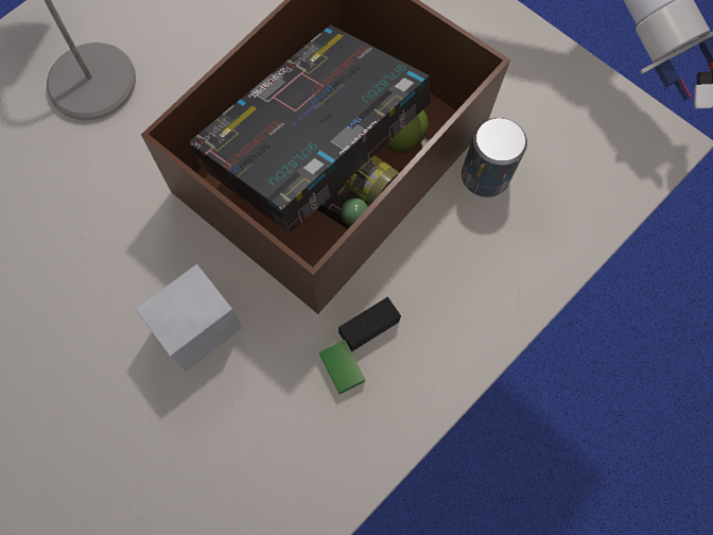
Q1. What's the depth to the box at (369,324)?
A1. 0.944 meters

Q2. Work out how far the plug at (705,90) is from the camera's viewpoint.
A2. 0.958 meters

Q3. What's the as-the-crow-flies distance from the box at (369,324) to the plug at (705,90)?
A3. 0.550 meters

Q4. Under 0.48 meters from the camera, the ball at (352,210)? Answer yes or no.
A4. no

